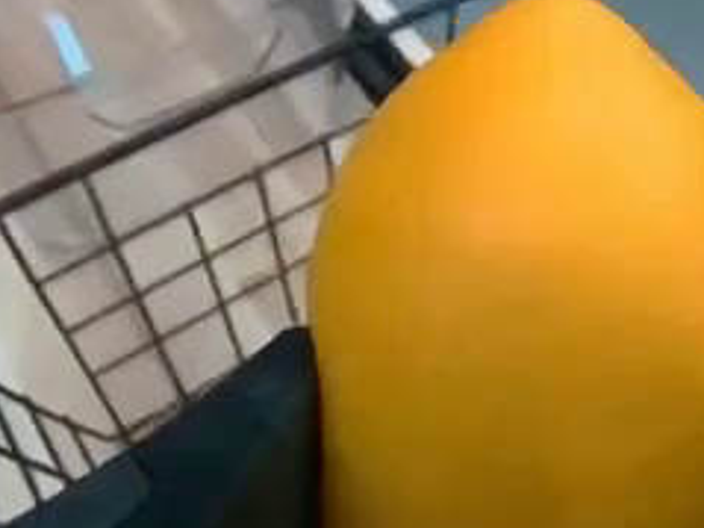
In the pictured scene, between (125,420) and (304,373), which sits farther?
(125,420)

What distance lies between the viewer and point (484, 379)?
3.30 inches

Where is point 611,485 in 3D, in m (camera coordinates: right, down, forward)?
(0.023, 0.019, 0.083)

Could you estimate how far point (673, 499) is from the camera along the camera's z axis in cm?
8.4

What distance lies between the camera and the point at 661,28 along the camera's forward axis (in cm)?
153.1

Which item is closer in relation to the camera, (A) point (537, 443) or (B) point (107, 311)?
(A) point (537, 443)

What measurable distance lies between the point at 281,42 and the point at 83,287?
142 millimetres

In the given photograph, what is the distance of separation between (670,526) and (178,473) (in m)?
0.043

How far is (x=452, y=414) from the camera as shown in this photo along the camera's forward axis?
0.085 meters

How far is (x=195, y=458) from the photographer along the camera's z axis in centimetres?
7.6

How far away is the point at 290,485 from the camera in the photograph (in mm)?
91

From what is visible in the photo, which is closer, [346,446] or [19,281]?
[346,446]

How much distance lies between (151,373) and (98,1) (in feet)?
0.661

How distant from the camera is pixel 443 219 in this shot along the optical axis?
87 mm

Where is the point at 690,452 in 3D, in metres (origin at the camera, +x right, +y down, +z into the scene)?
(0.030, 0.017, 0.083)

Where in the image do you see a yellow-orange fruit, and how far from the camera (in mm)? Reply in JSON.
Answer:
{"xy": [555, 331], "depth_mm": 82}

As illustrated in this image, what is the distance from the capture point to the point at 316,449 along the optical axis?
0.331 ft
